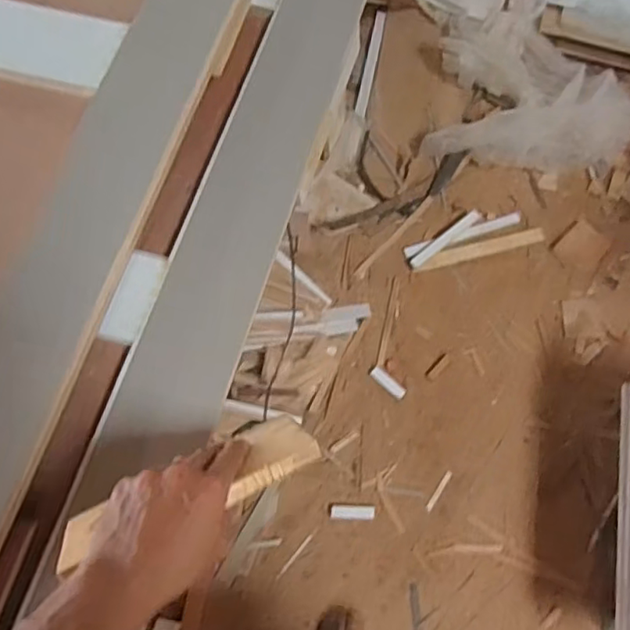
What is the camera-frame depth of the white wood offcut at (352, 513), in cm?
133.3
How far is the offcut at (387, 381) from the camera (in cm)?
141.9
